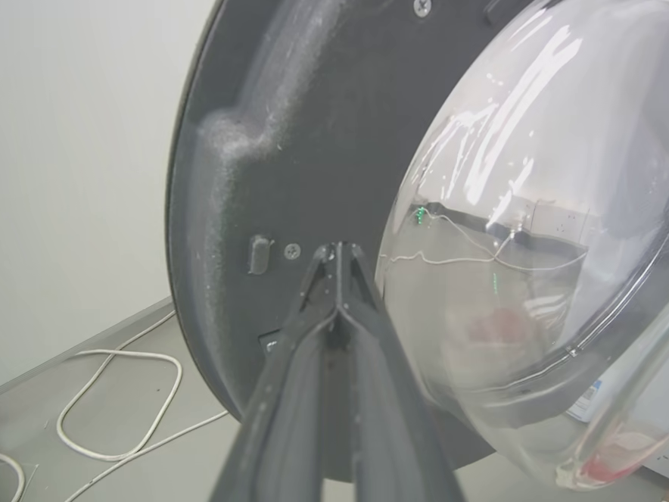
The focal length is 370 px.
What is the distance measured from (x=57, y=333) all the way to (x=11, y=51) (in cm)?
49.9

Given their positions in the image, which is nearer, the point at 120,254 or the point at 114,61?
the point at 114,61

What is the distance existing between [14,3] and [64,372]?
727mm

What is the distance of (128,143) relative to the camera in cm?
64.5

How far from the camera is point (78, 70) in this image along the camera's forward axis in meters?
0.557

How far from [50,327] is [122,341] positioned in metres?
0.200

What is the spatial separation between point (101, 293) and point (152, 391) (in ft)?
0.731

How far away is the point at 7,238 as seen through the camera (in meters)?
0.605

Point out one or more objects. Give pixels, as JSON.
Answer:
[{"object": "door", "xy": [288, 120]}, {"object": "white cable", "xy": [121, 394]}]

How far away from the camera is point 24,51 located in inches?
20.21

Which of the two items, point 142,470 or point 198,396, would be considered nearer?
point 142,470

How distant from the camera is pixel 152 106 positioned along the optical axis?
0.641 metres

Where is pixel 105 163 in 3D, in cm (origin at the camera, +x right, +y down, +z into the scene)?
(-39.7, -15.1, 63.9)

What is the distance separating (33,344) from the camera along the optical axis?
709 millimetres

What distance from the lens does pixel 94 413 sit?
738 mm

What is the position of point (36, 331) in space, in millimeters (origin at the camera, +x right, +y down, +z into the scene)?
(-558, 151, 700)

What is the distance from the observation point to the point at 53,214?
0.628 m
